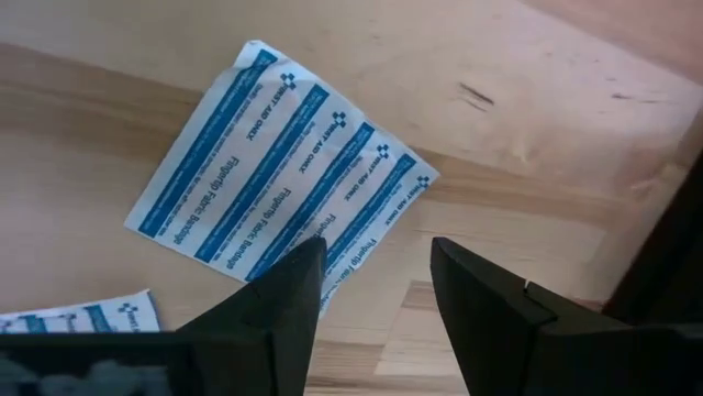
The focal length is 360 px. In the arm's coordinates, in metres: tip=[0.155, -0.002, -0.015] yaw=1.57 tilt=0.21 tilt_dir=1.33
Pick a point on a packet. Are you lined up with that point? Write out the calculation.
Packet: at (276, 177)
Where the gripper would land: (381, 252)
Gap right in the image ≈ -0.030 m
Gap up in the image ≈ 0.027 m
Image right, in the arm's axes = (cos(yaw), sin(yaw)) = (cos(1.57), sin(1.57)) = (0.001, 1.000)
Image up, in the arm's axes = (-sin(yaw), cos(yaw)) = (-1.000, 0.001)
Move = gap right * image right + gap up * image up = -0.030 * (0.001, 1.000) + 0.027 * (-1.000, 0.001) = (-0.027, -0.030) m
Target = tip + move = (0.155, -0.002) + (-0.027, -0.030) = (0.128, -0.032) m
Distance to move = sqrt((-0.027)^2 + (-0.030)^2) = 0.040 m
Lined up (within 0.02 m)? 0.040 >= 0.02, so no
